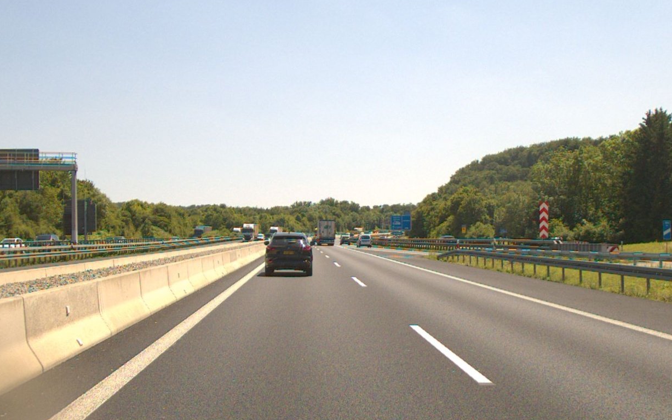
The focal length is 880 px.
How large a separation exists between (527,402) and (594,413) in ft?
2.22

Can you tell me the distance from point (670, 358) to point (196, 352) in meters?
6.04

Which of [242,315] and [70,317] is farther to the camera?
[242,315]

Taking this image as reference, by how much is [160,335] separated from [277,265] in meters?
18.5

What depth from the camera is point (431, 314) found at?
57.0ft

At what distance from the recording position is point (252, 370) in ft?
33.1

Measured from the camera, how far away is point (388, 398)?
823 centimetres

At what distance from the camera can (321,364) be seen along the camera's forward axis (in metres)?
10.3

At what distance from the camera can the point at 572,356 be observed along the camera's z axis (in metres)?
11.4

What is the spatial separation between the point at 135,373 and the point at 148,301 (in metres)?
7.34

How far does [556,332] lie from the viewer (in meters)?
14.3

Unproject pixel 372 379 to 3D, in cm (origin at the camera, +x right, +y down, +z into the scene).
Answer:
(39, 173, 943)

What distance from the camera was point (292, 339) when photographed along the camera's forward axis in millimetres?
12897

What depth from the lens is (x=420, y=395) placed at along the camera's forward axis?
8630 mm

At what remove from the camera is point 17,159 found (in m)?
78.6

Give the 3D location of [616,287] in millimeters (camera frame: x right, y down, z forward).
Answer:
(8697, 2283, 27536)

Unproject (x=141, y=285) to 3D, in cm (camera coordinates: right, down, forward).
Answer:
(-366, 135, 1654)

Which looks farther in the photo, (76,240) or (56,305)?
(76,240)

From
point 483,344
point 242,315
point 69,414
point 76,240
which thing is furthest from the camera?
point 76,240

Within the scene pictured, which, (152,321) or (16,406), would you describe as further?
(152,321)

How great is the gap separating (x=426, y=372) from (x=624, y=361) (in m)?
2.74

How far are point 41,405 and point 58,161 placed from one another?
241 ft

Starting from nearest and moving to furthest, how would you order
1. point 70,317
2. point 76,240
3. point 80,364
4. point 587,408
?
1. point 587,408
2. point 80,364
3. point 70,317
4. point 76,240
